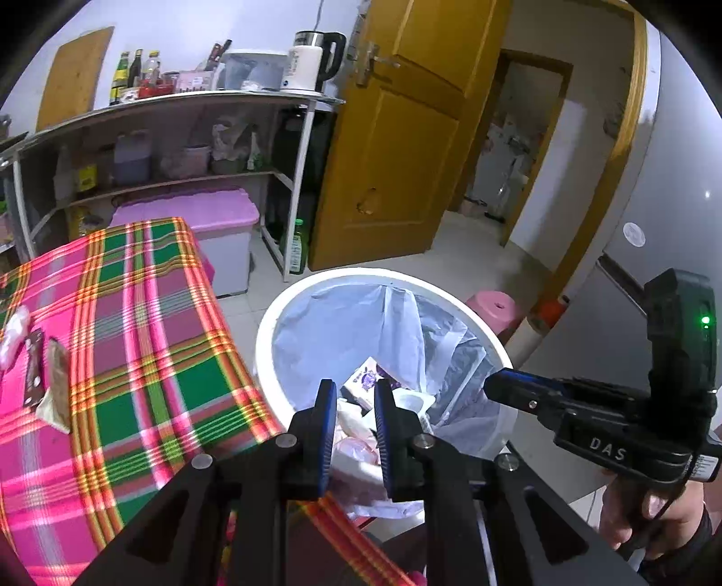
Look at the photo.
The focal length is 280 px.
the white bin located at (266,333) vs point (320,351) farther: point (320,351)
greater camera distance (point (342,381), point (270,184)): point (270,184)
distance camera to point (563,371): 55.6 cm
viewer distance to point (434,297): 32.3 cm
